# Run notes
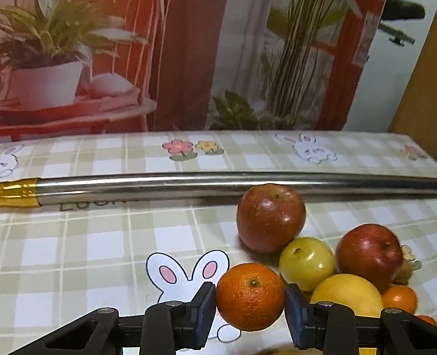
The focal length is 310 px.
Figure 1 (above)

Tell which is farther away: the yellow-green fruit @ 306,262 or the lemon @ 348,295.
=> yellow-green fruit
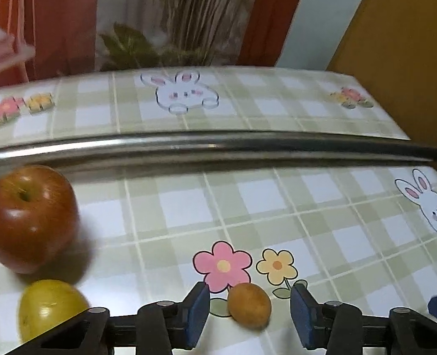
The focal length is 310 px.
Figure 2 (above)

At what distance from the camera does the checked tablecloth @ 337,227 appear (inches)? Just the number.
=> 10.0
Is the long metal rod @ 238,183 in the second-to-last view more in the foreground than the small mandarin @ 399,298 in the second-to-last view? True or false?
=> false
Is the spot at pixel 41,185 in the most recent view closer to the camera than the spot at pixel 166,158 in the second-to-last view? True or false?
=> true
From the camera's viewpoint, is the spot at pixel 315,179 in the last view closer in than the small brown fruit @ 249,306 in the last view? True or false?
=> false
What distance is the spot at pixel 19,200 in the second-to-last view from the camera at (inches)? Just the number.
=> 10.8
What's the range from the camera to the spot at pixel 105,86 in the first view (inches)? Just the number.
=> 21.8
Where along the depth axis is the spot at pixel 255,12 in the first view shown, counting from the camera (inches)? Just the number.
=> 21.8
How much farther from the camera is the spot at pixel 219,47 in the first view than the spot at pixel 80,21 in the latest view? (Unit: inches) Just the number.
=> 5.4
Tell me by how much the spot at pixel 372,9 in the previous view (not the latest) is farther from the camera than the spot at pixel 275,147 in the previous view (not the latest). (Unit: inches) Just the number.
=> 5.7
